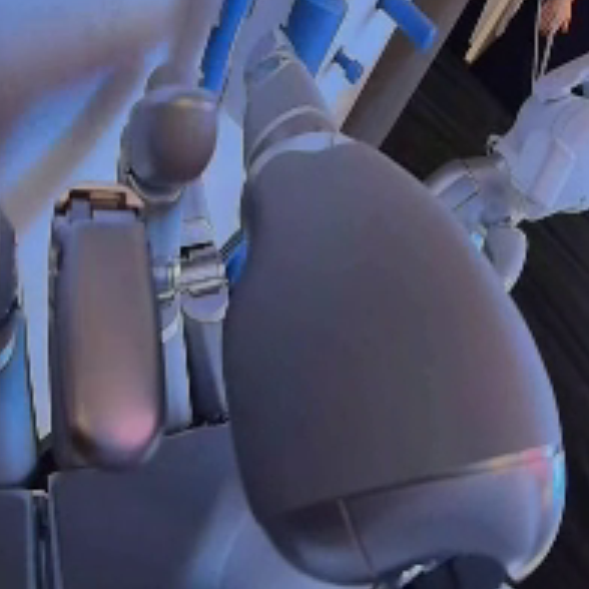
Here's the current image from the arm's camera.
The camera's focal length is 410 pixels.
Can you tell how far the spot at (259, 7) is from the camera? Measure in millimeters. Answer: 135
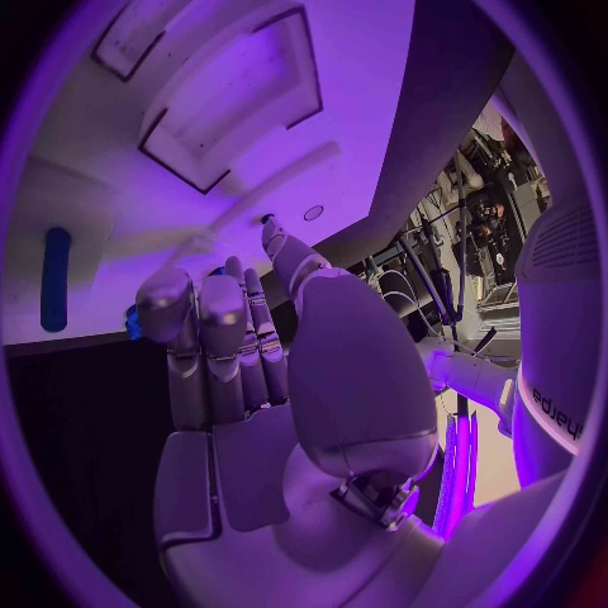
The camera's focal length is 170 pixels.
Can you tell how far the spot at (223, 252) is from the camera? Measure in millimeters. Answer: 164
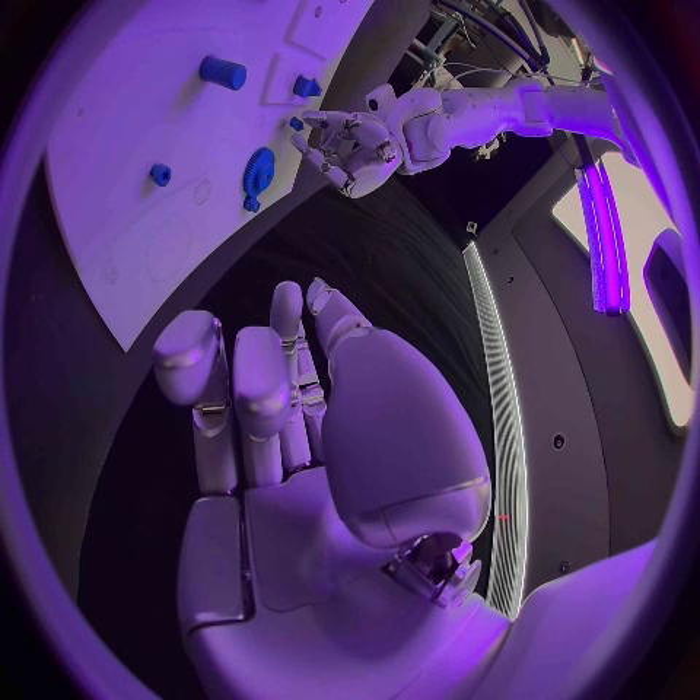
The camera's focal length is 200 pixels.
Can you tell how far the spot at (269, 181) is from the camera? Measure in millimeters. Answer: 243
